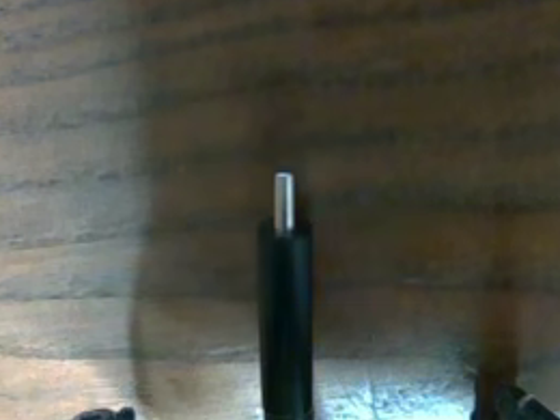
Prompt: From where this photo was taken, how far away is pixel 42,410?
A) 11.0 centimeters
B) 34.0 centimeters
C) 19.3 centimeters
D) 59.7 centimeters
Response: A

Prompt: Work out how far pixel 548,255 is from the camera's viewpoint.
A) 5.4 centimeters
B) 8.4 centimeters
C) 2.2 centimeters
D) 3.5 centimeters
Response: B

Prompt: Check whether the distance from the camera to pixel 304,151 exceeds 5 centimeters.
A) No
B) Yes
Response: B

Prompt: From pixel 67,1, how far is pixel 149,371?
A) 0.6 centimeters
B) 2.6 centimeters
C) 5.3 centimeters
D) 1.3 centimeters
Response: C

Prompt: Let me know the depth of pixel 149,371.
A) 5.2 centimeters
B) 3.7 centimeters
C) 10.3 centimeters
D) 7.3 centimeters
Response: C

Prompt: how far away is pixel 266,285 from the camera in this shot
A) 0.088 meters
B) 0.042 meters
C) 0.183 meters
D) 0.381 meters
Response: A

